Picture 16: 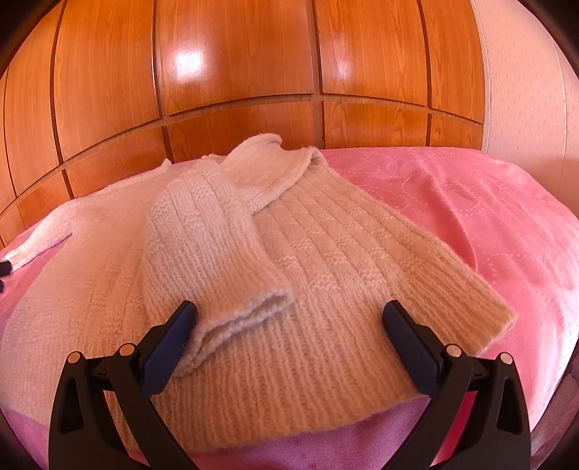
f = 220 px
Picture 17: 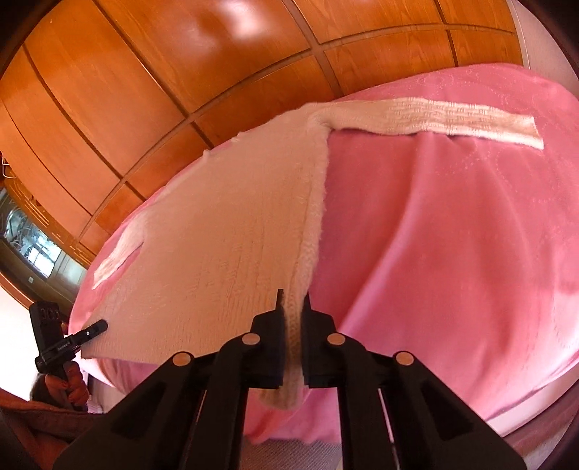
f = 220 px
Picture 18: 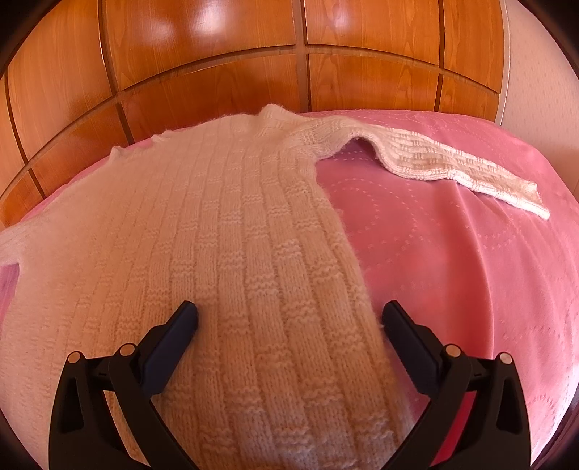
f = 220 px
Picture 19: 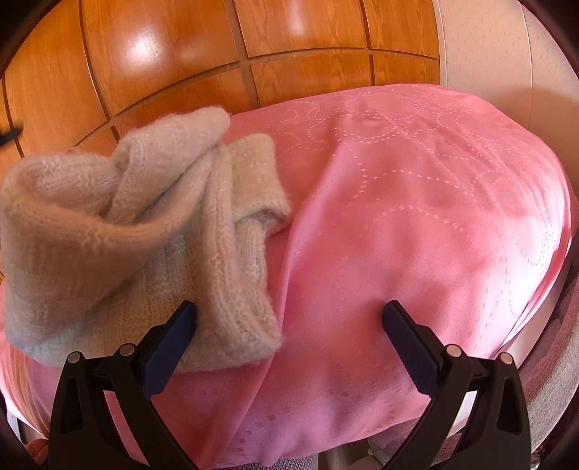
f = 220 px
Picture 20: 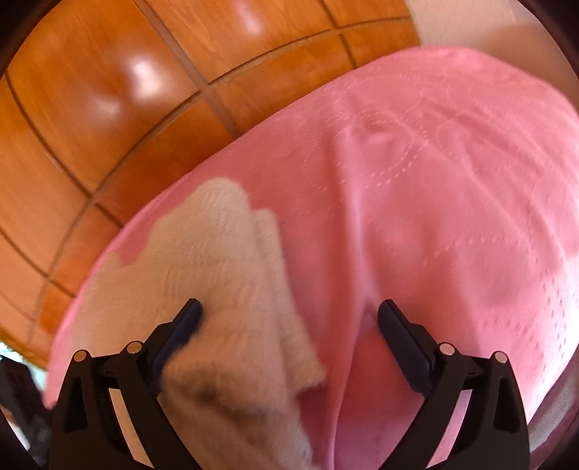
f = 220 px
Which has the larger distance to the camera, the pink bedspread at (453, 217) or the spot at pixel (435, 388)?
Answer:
the pink bedspread at (453, 217)
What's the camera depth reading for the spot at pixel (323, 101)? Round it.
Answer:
34 centimeters
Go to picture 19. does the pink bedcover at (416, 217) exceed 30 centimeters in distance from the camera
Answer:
nope
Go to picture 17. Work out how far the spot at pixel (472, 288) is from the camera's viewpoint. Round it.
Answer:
10 centimeters
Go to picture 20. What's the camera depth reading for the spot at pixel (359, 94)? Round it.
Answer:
30 centimeters
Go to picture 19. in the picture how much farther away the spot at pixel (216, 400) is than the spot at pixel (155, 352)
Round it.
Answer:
2 centimeters
